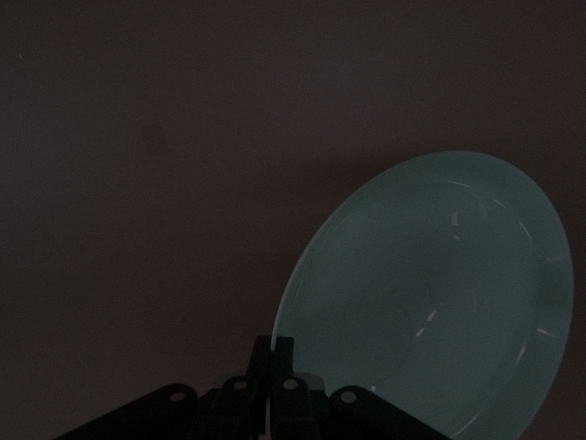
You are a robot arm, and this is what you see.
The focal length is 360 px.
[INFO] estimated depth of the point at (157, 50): 0.31 meters
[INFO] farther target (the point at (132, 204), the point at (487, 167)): the point at (132, 204)
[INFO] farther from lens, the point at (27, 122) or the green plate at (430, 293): the point at (27, 122)
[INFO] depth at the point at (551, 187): 0.29 meters
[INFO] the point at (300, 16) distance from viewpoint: 0.29 meters
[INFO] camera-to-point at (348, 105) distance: 0.30 meters
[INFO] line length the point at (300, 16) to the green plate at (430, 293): 0.24 meters
